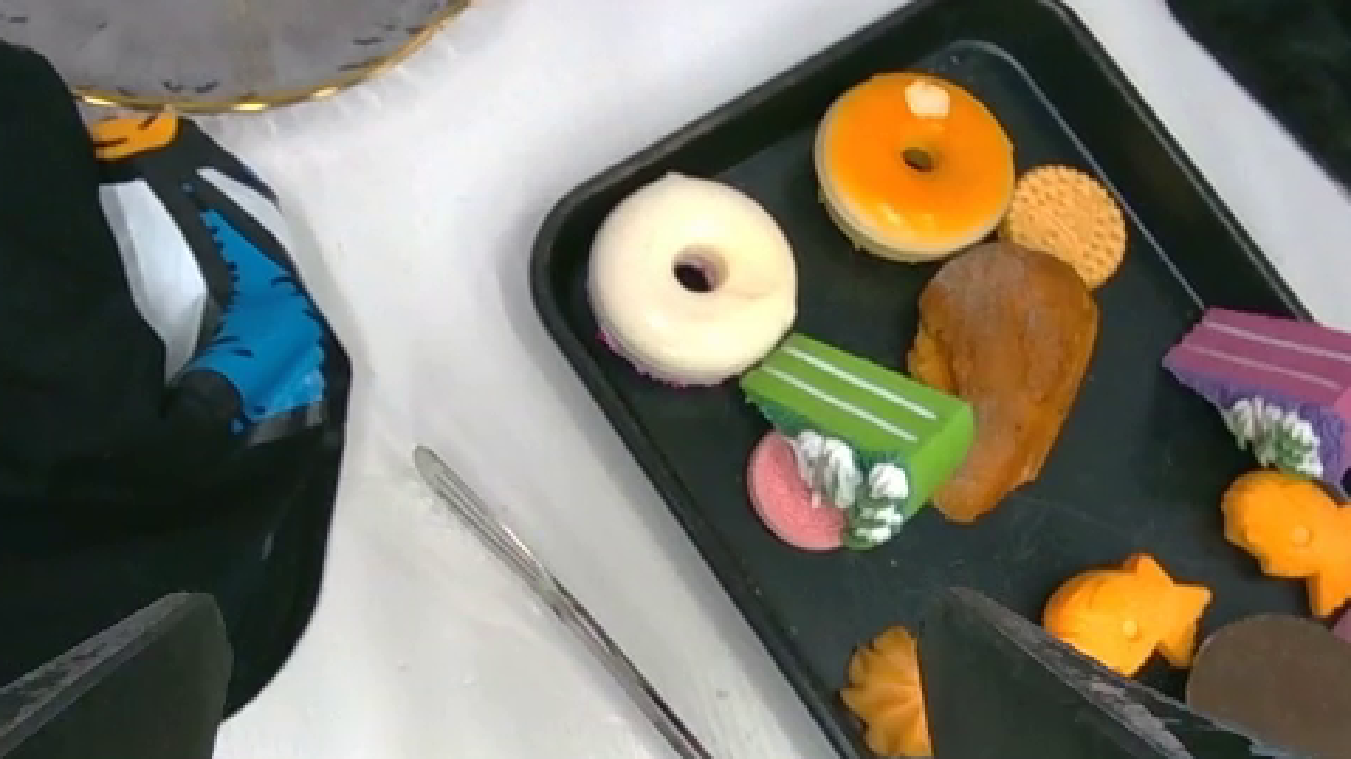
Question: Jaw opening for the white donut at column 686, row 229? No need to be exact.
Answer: About 7 cm

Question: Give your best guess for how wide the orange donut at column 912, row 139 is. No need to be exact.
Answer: About 7 cm

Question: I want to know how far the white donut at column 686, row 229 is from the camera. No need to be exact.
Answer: About 40 cm

